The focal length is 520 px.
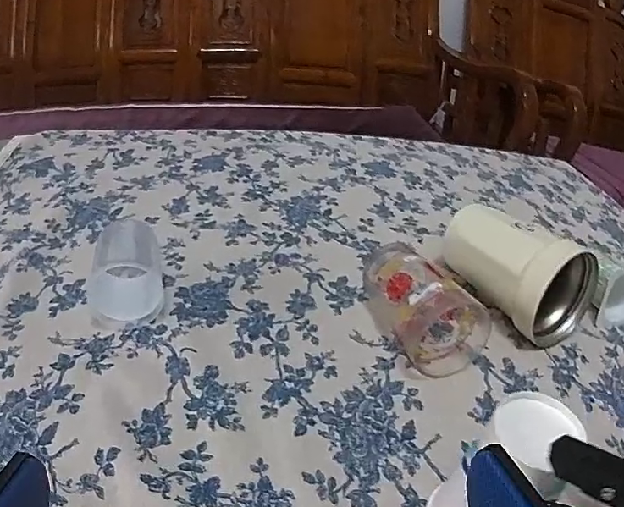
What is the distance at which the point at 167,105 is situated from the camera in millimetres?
1319

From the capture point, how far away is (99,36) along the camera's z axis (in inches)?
50.89

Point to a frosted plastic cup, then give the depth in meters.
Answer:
(128,283), 0.376 meters

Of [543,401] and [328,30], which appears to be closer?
[543,401]

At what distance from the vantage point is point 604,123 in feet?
5.063

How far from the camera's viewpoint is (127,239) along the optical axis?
399mm

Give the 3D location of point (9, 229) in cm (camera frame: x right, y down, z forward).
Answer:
(-32.1, -3.2, 49.0)

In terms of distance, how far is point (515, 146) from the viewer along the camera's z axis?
3.268 ft

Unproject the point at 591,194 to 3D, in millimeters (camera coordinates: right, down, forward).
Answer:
(475, -109, 791)

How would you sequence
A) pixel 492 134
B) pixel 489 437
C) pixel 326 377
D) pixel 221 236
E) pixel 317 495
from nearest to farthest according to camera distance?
pixel 489 437, pixel 317 495, pixel 326 377, pixel 221 236, pixel 492 134

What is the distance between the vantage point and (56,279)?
42.3cm

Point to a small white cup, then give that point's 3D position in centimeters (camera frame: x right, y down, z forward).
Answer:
[623,295], at (31.6, 3.4, 45.7)

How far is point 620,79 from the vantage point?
1.514 meters

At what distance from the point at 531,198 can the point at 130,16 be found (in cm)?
115.6

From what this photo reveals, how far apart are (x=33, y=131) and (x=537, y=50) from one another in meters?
1.479

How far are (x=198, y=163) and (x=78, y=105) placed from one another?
0.868 m

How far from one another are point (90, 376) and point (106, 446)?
0.219 feet

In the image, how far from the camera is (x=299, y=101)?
1426mm

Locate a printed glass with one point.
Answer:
(427, 316)

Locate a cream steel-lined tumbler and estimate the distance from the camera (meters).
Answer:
[524,274], 0.396 meters

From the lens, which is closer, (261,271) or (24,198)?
(261,271)
